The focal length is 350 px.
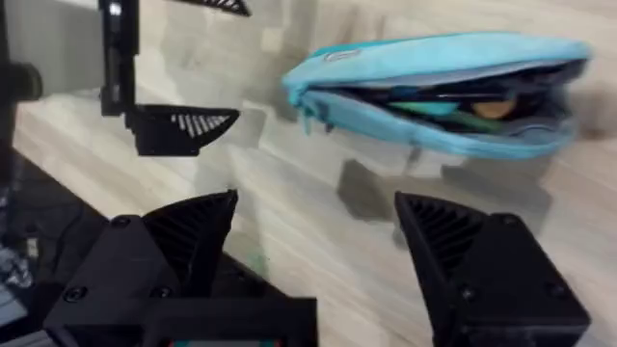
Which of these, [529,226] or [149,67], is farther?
[149,67]

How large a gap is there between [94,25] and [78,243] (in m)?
2.494

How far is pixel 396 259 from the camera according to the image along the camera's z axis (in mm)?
363

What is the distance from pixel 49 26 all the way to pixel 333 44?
0.243 meters

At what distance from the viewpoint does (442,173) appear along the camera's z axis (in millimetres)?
335

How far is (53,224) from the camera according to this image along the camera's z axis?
2351 mm

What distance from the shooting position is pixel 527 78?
0.259 meters

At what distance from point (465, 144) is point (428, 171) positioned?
102 millimetres

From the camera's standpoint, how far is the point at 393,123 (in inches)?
10.85

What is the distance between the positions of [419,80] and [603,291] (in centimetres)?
23.3

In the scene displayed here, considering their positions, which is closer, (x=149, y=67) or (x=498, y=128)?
(x=498, y=128)

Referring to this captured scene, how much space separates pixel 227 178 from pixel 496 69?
0.323 meters

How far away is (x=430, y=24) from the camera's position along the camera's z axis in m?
0.325

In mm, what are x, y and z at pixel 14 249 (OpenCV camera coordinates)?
(-2202, 598, 2603)

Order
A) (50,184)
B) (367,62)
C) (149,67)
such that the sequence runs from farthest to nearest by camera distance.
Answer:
(50,184) → (149,67) → (367,62)

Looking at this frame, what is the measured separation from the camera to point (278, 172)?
0.414 metres

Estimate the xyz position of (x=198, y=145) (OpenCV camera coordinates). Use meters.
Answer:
(-0.108, -0.022, 0.331)

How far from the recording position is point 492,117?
284 millimetres

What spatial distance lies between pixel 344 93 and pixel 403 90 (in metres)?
0.048

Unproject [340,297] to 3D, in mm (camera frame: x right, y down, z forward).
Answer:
(31, 145, 396)

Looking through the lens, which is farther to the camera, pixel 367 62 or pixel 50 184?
pixel 50 184

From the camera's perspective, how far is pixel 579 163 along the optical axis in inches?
11.33

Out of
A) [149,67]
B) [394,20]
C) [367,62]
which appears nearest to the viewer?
[367,62]
